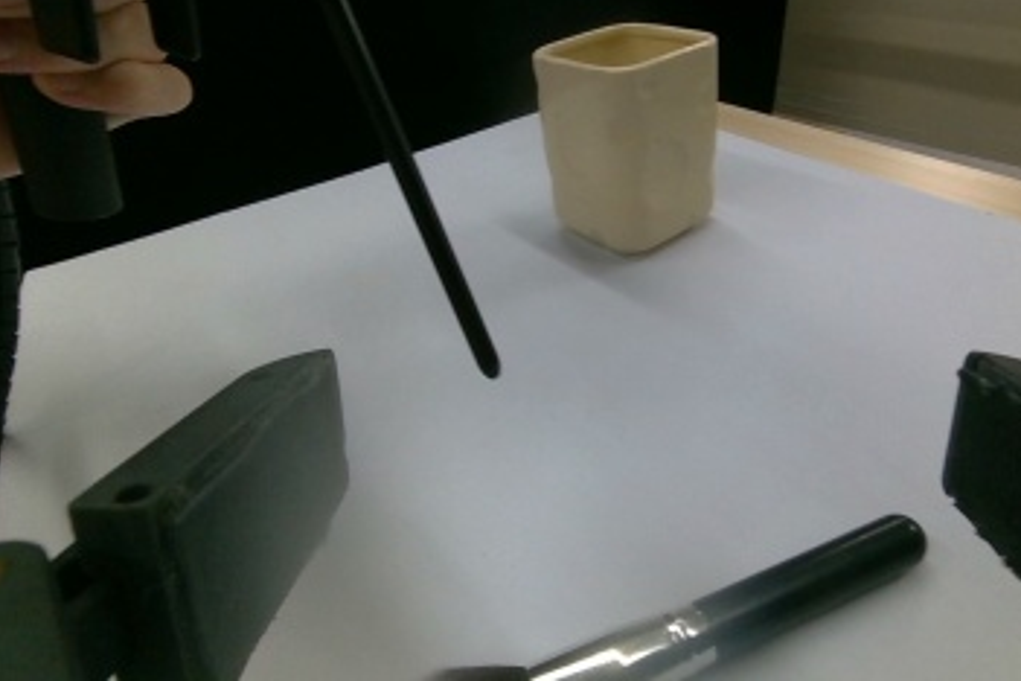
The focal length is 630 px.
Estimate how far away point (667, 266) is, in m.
0.359
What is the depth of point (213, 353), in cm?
33.9
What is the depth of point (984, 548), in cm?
20.2
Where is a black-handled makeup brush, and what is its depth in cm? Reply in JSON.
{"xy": [670, 644], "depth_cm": 17.3}
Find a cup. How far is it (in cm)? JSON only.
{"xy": [626, 74], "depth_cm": 30.5}
